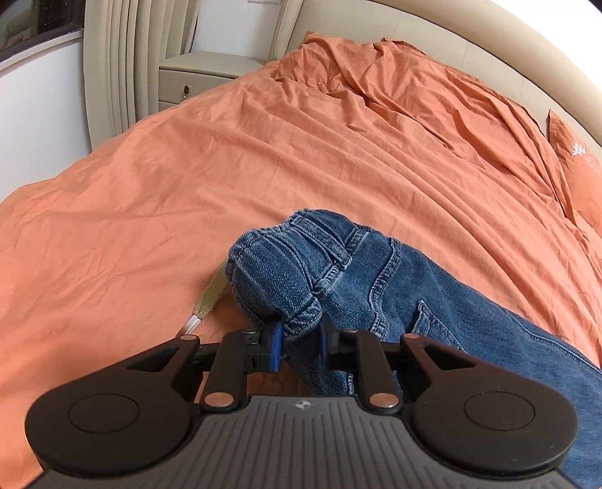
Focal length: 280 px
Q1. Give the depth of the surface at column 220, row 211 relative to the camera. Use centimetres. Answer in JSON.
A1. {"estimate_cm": 26.2}

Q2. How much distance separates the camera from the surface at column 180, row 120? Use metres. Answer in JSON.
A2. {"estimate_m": 0.371}

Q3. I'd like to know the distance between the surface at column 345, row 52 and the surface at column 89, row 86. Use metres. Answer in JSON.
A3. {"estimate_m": 0.884}

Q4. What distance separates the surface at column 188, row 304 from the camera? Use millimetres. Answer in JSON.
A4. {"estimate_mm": 197}

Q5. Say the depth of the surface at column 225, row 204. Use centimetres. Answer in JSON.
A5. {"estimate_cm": 26.8}

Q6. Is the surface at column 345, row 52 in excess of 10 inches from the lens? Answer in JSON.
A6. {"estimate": true}

